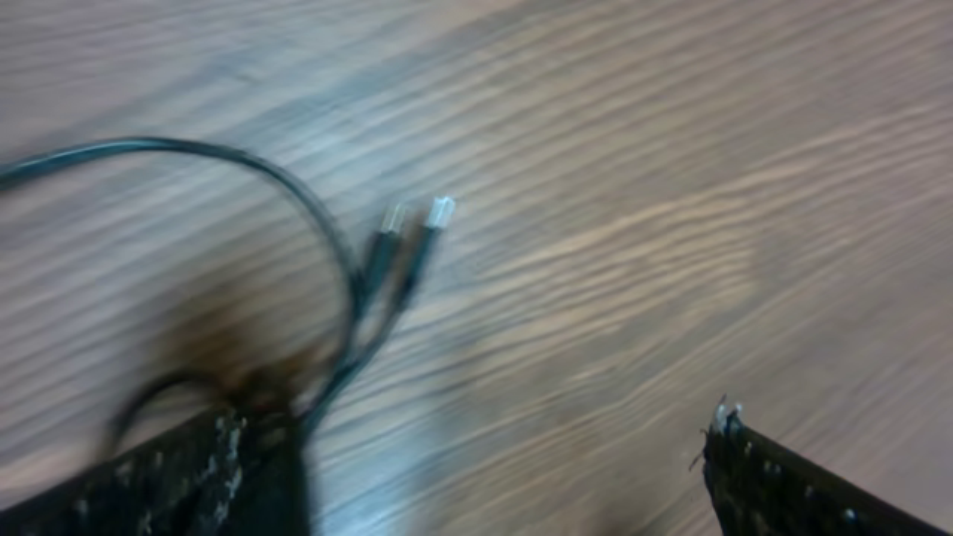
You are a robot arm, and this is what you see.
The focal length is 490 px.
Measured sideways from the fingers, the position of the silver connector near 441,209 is 1.6 centimetres left.
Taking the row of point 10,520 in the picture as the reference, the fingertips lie above it.
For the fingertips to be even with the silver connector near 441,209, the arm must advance 14.1 centimetres.
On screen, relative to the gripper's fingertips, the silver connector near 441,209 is higher.
